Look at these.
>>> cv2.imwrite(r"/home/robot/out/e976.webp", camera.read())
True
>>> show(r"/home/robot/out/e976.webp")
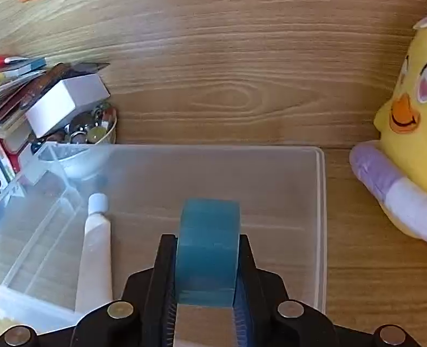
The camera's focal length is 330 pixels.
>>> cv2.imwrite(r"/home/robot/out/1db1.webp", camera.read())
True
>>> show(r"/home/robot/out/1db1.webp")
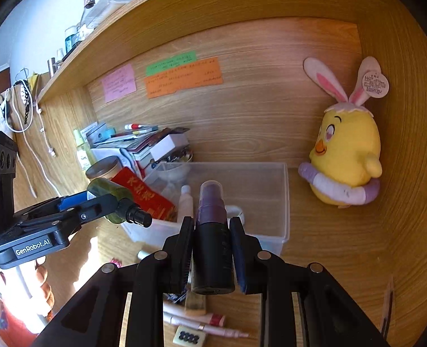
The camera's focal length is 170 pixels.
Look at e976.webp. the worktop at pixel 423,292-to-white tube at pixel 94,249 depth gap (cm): 6
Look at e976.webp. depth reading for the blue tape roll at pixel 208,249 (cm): 10
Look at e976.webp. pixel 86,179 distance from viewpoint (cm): 32
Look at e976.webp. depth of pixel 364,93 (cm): 31
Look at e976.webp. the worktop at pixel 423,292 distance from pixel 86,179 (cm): 32
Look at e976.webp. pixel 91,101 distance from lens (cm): 34
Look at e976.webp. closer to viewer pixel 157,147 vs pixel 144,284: pixel 144,284
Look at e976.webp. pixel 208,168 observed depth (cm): 27
